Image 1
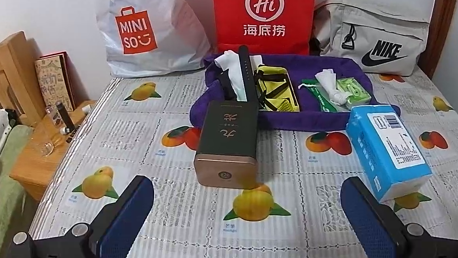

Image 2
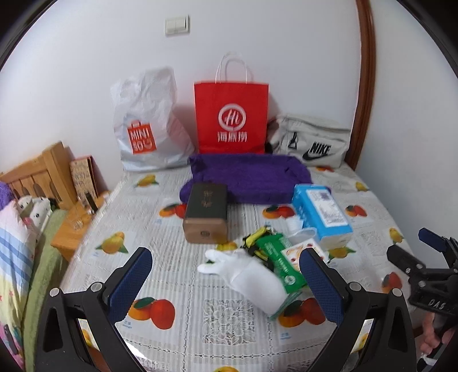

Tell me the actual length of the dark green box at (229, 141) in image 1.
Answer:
129 mm
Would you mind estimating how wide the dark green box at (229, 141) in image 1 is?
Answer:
76 mm
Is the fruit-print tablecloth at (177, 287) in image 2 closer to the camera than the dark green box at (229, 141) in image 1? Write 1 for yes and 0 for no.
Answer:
1
